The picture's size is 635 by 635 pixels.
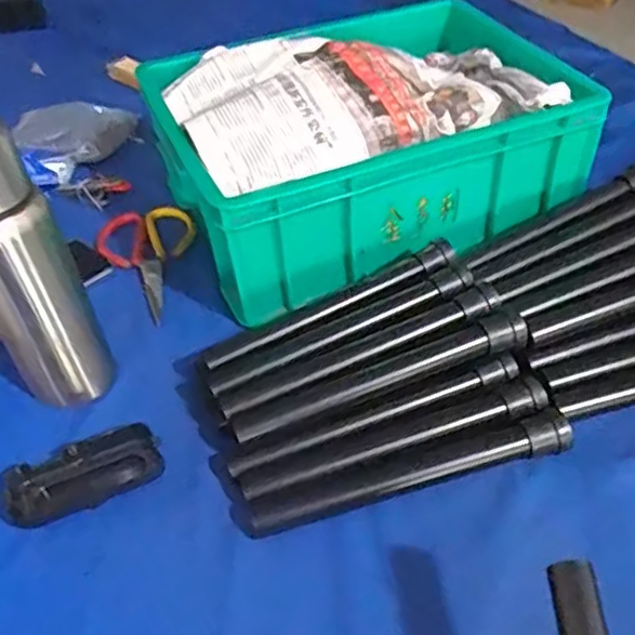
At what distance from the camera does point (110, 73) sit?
99.6 cm

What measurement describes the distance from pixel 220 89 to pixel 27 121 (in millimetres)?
352

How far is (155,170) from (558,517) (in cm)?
58.6

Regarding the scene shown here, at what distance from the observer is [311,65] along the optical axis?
66.8 centimetres

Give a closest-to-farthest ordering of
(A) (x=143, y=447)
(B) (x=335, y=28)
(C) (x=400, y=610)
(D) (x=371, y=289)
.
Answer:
(C) (x=400, y=610)
(A) (x=143, y=447)
(D) (x=371, y=289)
(B) (x=335, y=28)

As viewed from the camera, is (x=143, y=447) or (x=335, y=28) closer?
(x=143, y=447)

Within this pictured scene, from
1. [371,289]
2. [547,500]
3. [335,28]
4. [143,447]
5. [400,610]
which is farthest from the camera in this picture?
[335,28]

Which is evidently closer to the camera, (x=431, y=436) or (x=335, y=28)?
(x=431, y=436)

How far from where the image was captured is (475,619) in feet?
1.422

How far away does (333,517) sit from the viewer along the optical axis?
48.4 centimetres

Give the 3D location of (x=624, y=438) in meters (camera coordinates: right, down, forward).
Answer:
(0.241, 0.095, 0.514)

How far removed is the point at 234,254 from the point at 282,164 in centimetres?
9.4

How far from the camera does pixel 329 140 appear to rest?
2.015ft

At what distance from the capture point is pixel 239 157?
23.45 inches

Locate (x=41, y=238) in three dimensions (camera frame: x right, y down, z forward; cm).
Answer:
(-19.6, -5.6, 49.6)

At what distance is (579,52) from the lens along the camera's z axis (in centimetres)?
98.2

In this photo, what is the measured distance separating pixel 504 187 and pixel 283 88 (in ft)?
0.765

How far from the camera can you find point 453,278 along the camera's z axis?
0.587 metres

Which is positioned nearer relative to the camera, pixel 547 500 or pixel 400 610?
pixel 400 610

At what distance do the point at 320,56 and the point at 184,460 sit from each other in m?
0.415

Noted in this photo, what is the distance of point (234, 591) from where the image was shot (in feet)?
1.510

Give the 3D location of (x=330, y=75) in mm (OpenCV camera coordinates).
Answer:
(13, -234, 659)

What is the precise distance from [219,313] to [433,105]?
29.0 centimetres
